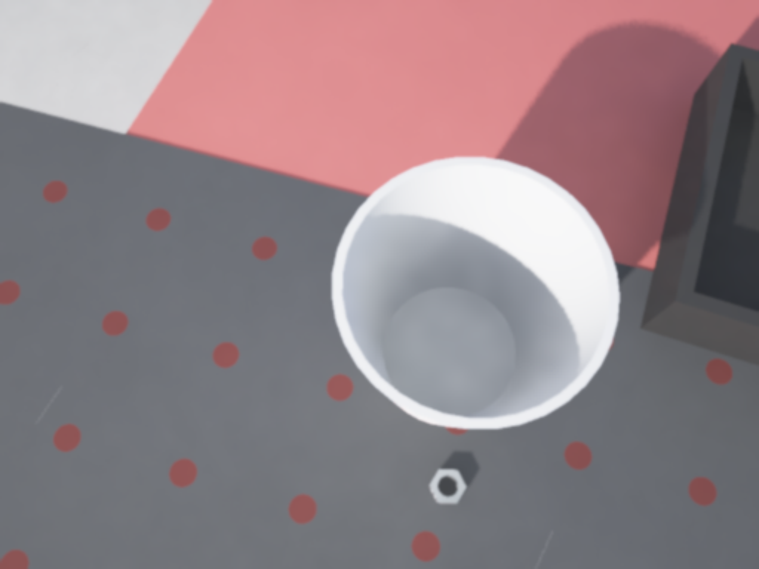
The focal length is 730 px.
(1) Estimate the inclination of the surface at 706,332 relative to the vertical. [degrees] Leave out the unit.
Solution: 0
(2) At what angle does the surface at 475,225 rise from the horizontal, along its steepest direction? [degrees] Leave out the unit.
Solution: 81
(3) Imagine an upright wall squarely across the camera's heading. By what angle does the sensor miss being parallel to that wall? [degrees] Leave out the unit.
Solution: 71
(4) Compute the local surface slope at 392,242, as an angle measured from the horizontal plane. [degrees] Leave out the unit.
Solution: 81
